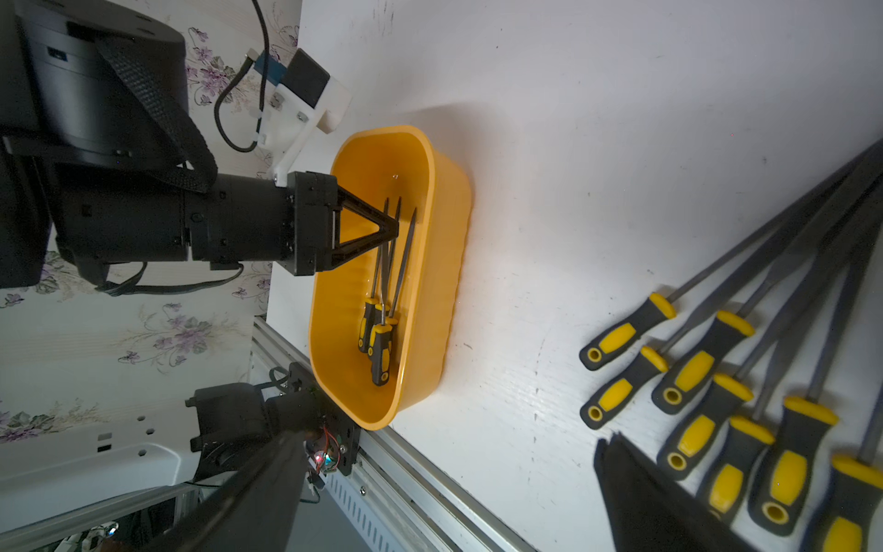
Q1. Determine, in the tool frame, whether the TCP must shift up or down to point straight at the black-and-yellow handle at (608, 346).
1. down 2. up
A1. 1

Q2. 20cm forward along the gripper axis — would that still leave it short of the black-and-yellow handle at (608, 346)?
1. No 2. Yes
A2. 1

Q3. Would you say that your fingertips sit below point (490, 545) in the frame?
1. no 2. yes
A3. 1

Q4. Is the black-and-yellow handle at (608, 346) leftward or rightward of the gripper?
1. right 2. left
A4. 1

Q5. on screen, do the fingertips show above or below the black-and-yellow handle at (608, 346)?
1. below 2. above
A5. 1

